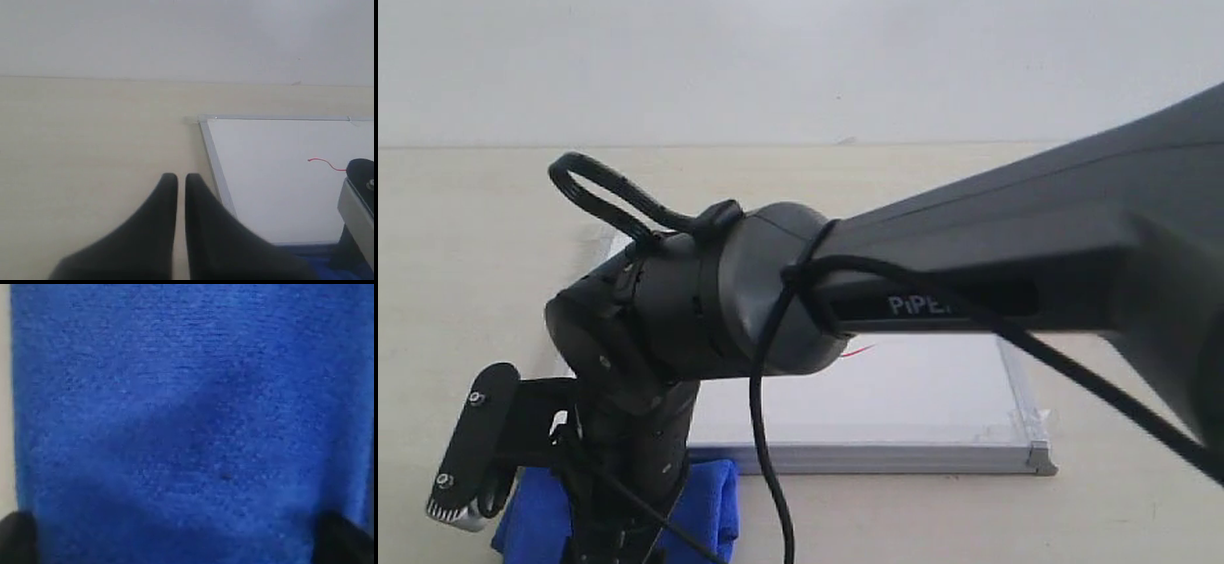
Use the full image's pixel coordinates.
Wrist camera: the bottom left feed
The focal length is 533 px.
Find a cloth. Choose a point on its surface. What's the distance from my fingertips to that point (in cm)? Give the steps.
Where the fingertips would meet: at (183, 551), depth: about 12.0 cm
Cloth: at (198, 421), depth: about 10.6 cm
Forward = object depth - fingertip depth = 10.6 - 12.0 = -1.4 cm
Right of the fingertips: about 0.3 cm
Down from the fingertips: about -2.9 cm
Straight-line distance = sqrt(forward^2 + right^2 + down^2) = sqrt((-1.4)^2 + 0.3^2 + (-2.9)^2) = 3.2 cm
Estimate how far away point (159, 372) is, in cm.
10.4
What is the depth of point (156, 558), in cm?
10.8
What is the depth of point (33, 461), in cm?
10.9
